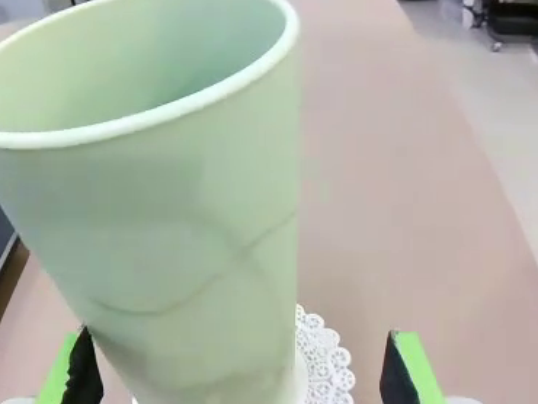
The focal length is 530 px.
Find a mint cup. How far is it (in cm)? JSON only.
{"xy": [128, 128], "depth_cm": 8.6}
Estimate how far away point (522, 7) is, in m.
2.28
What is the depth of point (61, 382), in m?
0.11
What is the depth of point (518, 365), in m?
0.20
